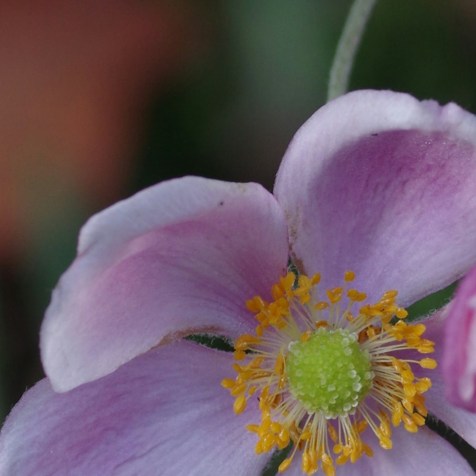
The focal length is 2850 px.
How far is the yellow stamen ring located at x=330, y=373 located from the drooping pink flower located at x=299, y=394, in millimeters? Approximately 4 mm.
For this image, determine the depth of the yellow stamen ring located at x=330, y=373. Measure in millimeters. Approximately 277 mm.
